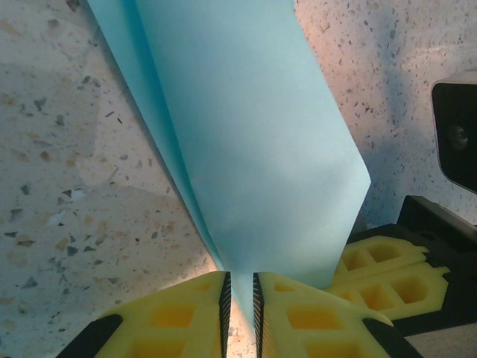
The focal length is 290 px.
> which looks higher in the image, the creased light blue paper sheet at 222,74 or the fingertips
The creased light blue paper sheet at 222,74.
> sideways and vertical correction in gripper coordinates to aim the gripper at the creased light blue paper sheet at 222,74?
Left: 6 millimeters and up: 61 millimeters.
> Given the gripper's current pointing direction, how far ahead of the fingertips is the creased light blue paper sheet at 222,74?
23 millimeters.
